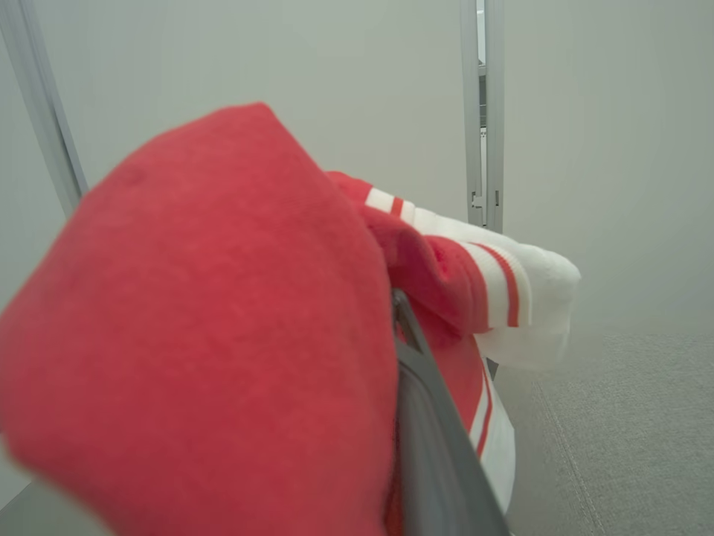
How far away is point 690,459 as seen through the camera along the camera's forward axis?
0.920 feet

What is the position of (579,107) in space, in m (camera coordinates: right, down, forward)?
(0.456, -0.328, 0.727)

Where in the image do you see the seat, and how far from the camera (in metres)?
[669,418], 0.322 metres

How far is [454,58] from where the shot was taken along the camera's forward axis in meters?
0.742

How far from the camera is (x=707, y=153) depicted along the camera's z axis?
2.319ft

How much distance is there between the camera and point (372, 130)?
2.652ft

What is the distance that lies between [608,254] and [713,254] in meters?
0.223

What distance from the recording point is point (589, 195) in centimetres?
77.5

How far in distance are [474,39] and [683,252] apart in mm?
650

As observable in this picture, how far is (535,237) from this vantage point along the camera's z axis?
819 millimetres

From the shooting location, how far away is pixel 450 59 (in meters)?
0.744

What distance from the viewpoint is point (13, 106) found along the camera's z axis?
2.421 feet

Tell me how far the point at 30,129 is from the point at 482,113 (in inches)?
38.46

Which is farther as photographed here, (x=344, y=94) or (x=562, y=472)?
(x=344, y=94)

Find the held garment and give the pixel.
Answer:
(201,321)

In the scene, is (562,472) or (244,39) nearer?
(562,472)

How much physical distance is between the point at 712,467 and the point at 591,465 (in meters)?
0.087

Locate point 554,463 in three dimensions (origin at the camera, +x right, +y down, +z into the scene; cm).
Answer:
(19.0, 18.8, 34.4)

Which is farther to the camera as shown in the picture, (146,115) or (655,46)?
(146,115)
